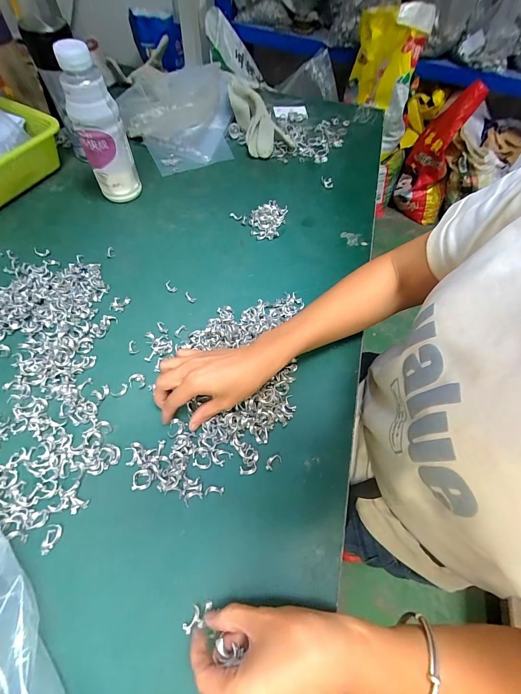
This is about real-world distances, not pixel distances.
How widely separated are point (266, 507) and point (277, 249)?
37.7 centimetres

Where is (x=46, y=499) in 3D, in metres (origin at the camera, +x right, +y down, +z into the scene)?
(-0.214, 0.153, 0.304)

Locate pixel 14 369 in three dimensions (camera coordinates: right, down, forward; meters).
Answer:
(-0.299, 0.027, 0.369)

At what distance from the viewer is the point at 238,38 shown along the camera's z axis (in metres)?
1.364

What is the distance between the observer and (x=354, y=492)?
39.4 cm

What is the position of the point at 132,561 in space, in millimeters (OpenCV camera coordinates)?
(-120, 201, 285)

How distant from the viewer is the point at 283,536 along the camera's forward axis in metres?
0.304

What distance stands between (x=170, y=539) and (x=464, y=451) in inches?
10.55

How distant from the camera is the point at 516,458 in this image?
0.562 ft

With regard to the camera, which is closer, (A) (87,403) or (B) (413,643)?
(B) (413,643)

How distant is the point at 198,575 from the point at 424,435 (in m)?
0.239

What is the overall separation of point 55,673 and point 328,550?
24.6 centimetres

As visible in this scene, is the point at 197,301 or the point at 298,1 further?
the point at 298,1

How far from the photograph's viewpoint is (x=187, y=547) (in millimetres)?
294

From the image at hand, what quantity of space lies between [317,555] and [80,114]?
2.003 ft

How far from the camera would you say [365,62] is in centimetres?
124.1

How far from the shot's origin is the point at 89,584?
0.903 ft

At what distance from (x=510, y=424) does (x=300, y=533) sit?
217mm

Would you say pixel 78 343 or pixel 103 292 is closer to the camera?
pixel 78 343

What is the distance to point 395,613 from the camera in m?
0.814

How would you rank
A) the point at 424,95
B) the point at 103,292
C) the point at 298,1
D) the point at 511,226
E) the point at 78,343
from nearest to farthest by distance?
the point at 511,226 → the point at 78,343 → the point at 103,292 → the point at 298,1 → the point at 424,95

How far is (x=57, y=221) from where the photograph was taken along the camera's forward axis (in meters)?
0.500

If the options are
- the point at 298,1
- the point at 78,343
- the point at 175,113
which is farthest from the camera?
the point at 298,1
